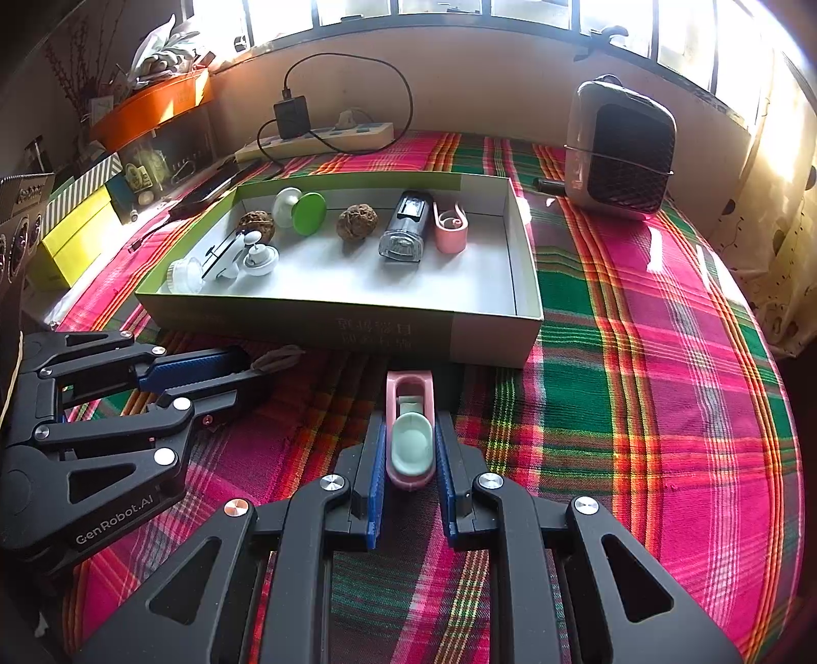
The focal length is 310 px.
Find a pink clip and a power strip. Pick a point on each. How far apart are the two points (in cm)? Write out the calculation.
Pink clip: at (452, 222), depth ≈ 20.3 cm
Power strip: at (376, 135), depth ≈ 35.1 cm
Difference across the image ≈ 20.7 cm
Depth difference = 35.1 − 20.3 = 14.8 cm
Straight-line distance = √(difference across the image² + depth difference²) = √(20.7² + 14.8²) = 25.4 cm
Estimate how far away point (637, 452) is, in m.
0.11
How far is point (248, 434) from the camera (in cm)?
12.9
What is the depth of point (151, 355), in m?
0.11
